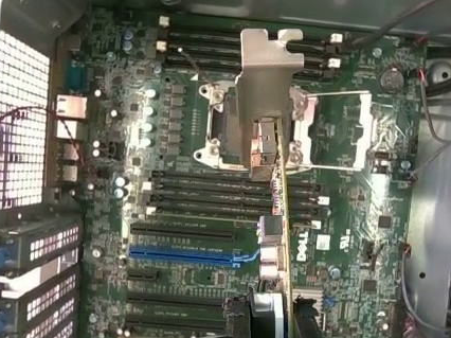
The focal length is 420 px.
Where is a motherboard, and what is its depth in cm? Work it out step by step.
Location: (175, 207)
Edge pixels: (77, 186), (409, 209)
Apparent size = √((409 - 77)² + (209 - 186)²) = 333 px
Actual size ≈ 29.1 cm
Depth = focal length × actual size / apparent size = 420 × 29.1 / 333 = 36.7 cm
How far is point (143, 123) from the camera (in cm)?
35.8
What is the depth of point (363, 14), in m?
0.328
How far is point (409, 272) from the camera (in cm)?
38.7
